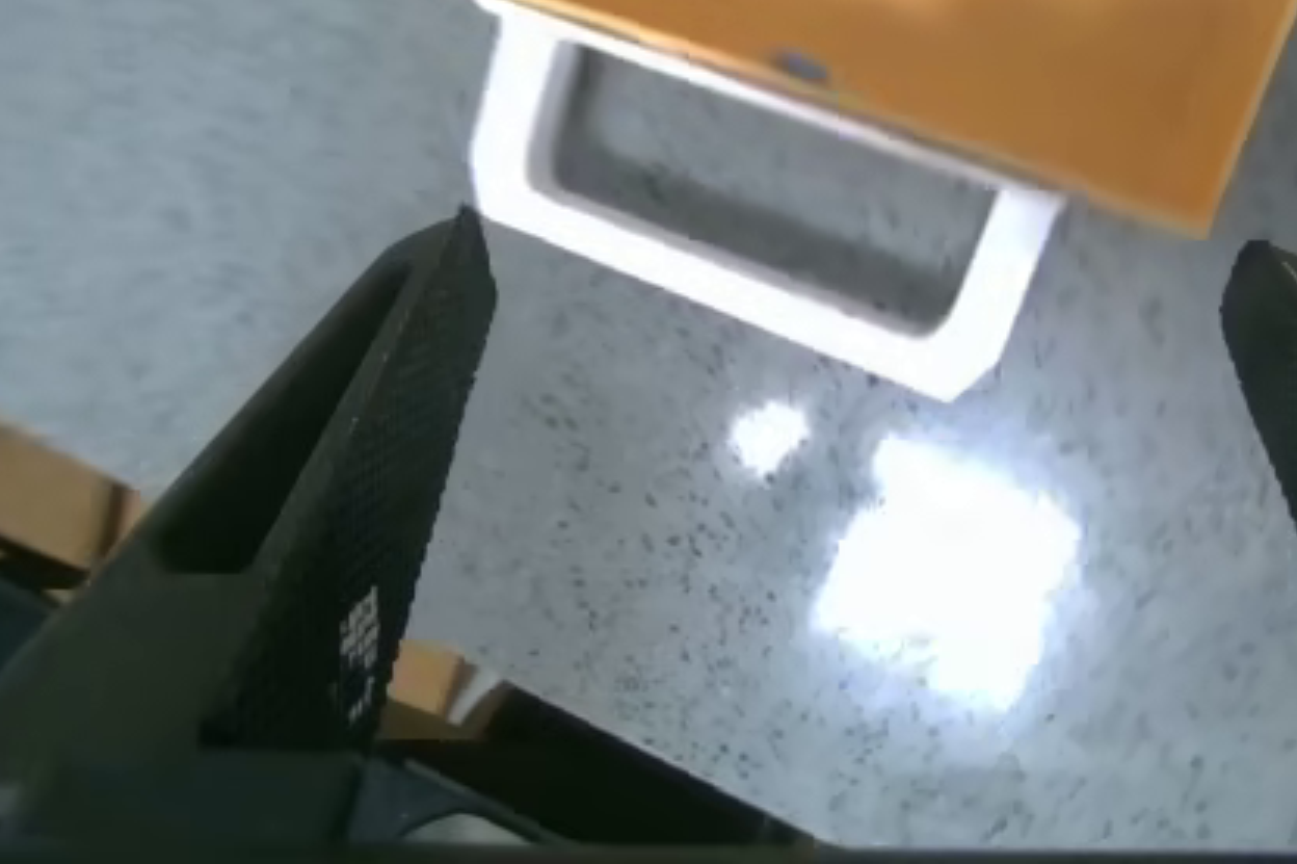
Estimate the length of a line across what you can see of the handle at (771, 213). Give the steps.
Physical size ~ 14.6 cm
Opposite edges: (481, 108), (1020, 304)
Size in the image = sqrt((1020 - 481)**2 + (304 - 108)**2) = 574 px
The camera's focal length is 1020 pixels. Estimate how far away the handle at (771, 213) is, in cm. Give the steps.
Depth = focal length * physical size / size in the image = 1020 * 14.6 / 574 = 25.9 cm
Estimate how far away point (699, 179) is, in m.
0.29
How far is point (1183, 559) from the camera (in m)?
0.27
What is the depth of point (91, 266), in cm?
34.6
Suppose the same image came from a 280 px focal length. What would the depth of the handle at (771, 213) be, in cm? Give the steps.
Depth = focal length * physical size / size in the image = 280 * 14.6 / 574 = 7.1 cm
